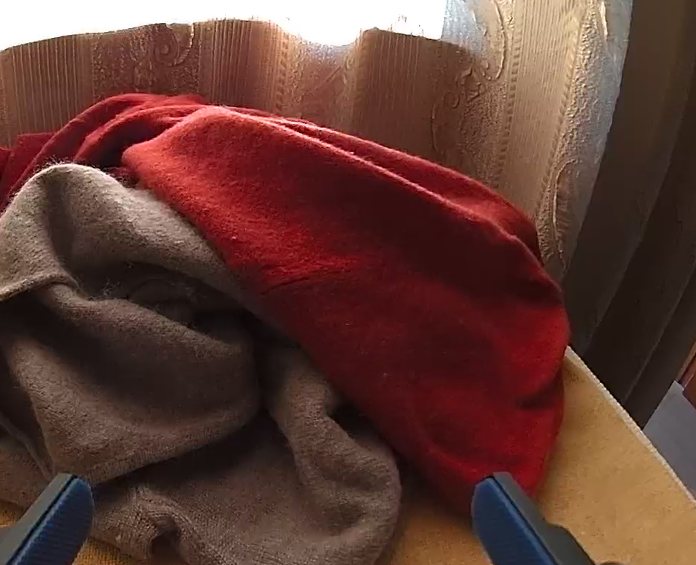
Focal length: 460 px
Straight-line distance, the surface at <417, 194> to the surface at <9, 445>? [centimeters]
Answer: 21.1 centimeters
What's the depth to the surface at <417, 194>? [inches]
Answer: 7.7 inches
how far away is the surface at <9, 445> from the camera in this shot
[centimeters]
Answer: 14.8 centimeters
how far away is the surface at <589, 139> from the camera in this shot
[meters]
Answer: 0.362 meters
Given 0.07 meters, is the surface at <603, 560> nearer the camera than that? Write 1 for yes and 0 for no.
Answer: 0
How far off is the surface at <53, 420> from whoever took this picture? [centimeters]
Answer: 13.5 centimeters
